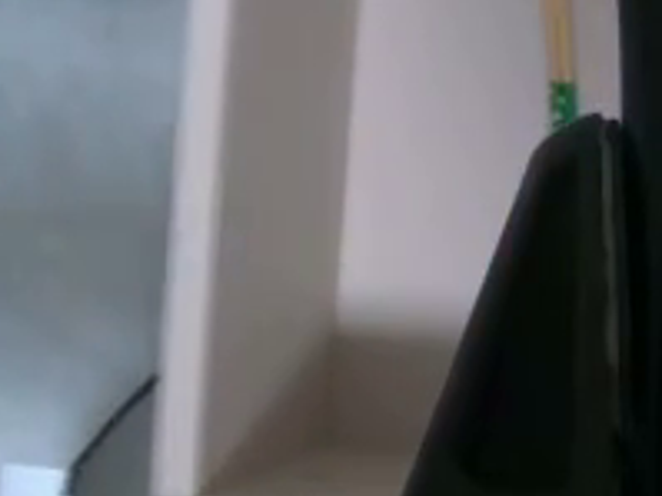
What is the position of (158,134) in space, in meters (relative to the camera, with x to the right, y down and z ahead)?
(-0.154, -0.109, 1.102)

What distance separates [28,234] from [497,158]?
0.700m

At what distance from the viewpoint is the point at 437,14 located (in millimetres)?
582

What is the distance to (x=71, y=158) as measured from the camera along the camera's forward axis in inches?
45.01

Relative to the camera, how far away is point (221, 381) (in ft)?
1.590

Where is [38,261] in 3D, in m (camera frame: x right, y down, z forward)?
(-0.271, 0.011, 1.165)

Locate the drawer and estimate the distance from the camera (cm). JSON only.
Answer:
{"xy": [274, 91], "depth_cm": 50.5}

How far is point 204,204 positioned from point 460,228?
16.7cm

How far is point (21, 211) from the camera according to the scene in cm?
116.7

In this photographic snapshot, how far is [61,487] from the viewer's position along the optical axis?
1.171m

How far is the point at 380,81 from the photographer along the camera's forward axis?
0.591m

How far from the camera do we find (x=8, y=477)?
46.70 inches

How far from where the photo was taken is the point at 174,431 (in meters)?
0.472
